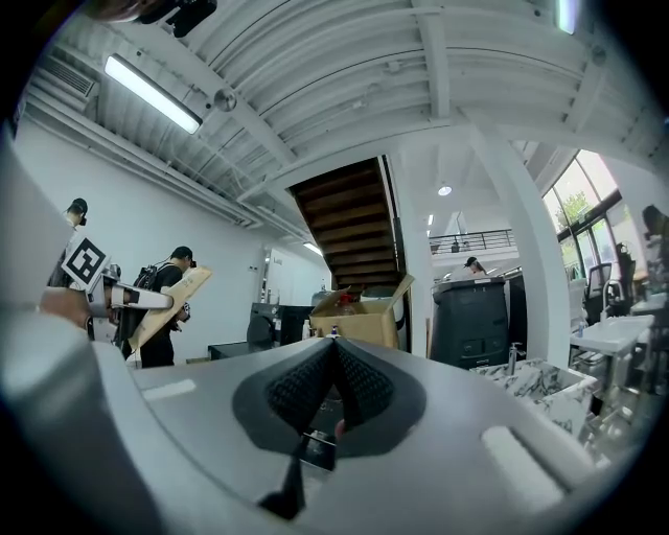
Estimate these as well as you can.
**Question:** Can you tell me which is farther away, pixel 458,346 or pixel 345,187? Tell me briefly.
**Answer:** Out of pixel 458,346 and pixel 345,187, the one further from the camera is pixel 345,187.

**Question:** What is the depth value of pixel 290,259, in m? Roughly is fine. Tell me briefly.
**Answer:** The depth of pixel 290,259 is 3.7 m.

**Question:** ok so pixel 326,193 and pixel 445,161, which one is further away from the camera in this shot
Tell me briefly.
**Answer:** Out of pixel 326,193 and pixel 445,161, the one further from the camera is pixel 445,161.

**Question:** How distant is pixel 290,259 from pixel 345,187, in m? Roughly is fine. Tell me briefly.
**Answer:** The actual distance between pixel 345,187 and pixel 290,259 is close to 2.3 m.

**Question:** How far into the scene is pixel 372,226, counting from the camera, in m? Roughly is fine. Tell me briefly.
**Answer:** Seen from the camera, pixel 372,226 lies at a depth of 2.2 m.

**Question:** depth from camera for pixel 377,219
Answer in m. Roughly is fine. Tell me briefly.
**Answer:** The depth of pixel 377,219 is 2.2 m.

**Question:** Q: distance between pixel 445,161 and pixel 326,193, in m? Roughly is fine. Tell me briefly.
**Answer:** The distance of pixel 445,161 from pixel 326,193 is about 4.4 m.

